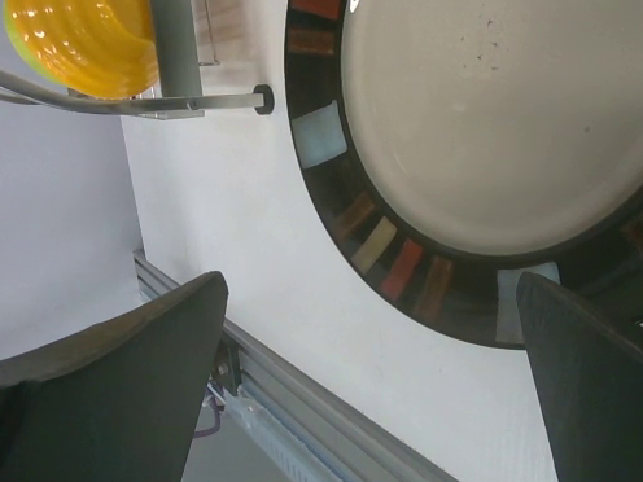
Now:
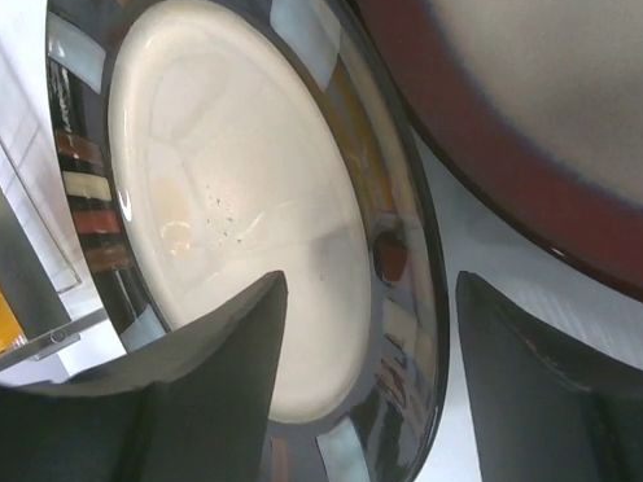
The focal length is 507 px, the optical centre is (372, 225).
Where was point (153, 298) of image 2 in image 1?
[343, 99]
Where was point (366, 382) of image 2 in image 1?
[593, 236]
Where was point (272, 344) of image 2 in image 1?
on the gripper
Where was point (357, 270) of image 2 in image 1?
out of view
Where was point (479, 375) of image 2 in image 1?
on the gripper
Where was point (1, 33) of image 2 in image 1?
out of view
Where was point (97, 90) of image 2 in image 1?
out of view
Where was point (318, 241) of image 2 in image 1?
[606, 94]
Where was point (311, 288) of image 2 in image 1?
[564, 136]
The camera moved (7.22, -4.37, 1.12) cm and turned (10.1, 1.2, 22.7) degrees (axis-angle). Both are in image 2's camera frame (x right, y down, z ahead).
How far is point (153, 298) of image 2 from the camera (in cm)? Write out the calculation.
Same point in image 1: (343, 99)
Lens distortion: small
Corrected for the turn = (343, 99) rotated by (-10.1, -1.2, -22.7) degrees = (305, 211)
Disparity in x = 305 - 153 = 152 px
Pixels from centre = 305 - 372 = -67 px
Depth = (focal length * move right - pixels from centre * move ahead) / disparity = (507 * 7.22 - (-67) * 1.12) / 152 = (3660.54 - (-75.04)) / 152 = 3735.58 / 152 = 24.6 cm
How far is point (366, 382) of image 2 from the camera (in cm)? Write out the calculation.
Same point in image 1: (593, 236)
Lens distortion: small
Corrected for the turn = (593, 236) rotated by (-10.1, -1.2, -22.7) degrees = (586, 239)
Disparity in x = 586 - 366 = 220 px
Pixels from centre = 586 - 372 = 214 px
Depth = (focal length * move right - pixels from centre * move ahead) / disparity = (507 * 7.22 - 214 * 1.12) / 220 = (3660.54 - 239.68) / 220 = 3420.86 / 220 = 15.5 cm
